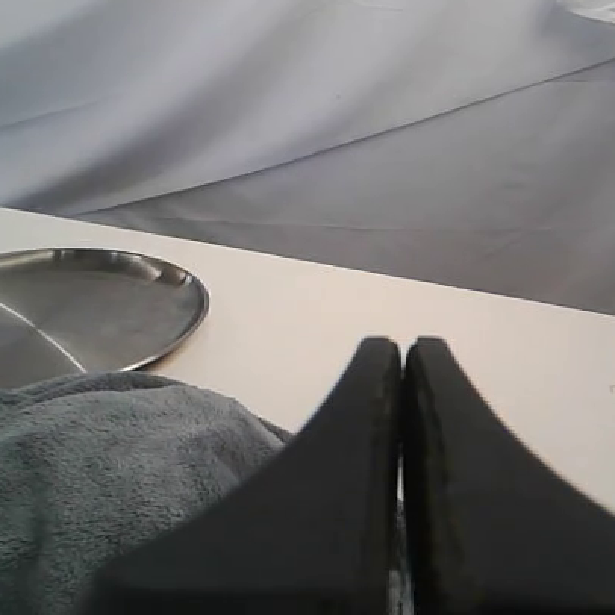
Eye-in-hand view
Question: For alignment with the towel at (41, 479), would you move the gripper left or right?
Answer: Left

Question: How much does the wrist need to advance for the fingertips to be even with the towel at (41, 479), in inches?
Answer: Around 5.5 in

